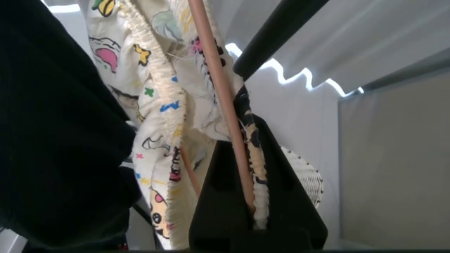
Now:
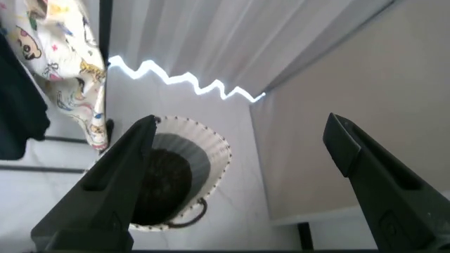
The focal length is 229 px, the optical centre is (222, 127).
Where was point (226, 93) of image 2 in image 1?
[314, 85]
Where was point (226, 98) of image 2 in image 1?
[313, 90]
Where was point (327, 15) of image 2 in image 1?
out of view
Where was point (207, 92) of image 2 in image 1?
[292, 81]
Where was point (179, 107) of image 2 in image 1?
[258, 100]
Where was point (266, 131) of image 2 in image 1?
[355, 138]
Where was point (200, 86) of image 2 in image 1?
[286, 76]
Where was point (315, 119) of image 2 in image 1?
[434, 145]
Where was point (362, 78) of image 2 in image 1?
out of view
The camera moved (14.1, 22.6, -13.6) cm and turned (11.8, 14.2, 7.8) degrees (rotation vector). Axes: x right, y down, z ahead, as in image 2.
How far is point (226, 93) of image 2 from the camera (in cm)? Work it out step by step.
In image 1: (314, 85)
Lens distortion: small
With the camera's turn undone = (314, 85) rotated by (-11.8, -14.2, -7.8) degrees = (249, 126)
Shift in y = 126 - 93 = 33 px
Pixels from centre = 126 - 127 = -1 px
Depth = (focal length * move down - pixels from centre * move ahead) / shift = (229 * 22.6 - (-1) * (-13.6)) / 33 = (5175.4 - 13.6) / 33 = 5161.8 / 33 = 156.4 cm
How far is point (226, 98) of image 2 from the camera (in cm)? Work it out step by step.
In image 1: (313, 90)
Lens distortion: small
With the camera's turn undone = (313, 90) rotated by (-11.8, -14.2, -7.8) degrees = (249, 131)
Shift in y = 131 - 98 = 33 px
Pixels from centre = 131 - 127 = 4 px
Depth = (focal length * move down - pixels from centre * move ahead) / shift = (229 * 22.6 - 4 * (-13.6)) / 33 = (5175.4 - (-54.4)) / 33 = 5229.8 / 33 = 158.5 cm
